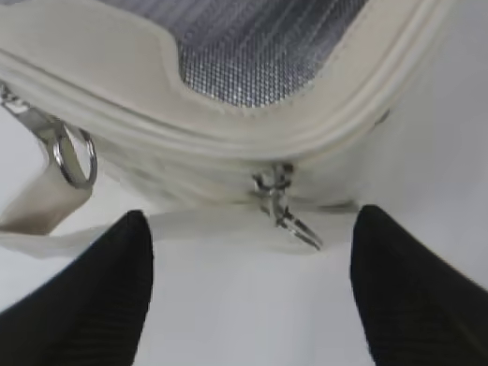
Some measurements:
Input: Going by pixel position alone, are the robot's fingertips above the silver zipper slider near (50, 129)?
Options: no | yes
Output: no
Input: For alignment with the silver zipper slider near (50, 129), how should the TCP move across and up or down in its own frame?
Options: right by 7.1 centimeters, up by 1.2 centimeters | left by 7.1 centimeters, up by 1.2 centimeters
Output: left by 7.1 centimeters, up by 1.2 centimeters
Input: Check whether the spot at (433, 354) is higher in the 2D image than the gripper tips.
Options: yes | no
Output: no
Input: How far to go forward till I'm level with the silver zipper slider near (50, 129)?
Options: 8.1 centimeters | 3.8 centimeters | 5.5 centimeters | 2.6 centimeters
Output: 5.5 centimeters
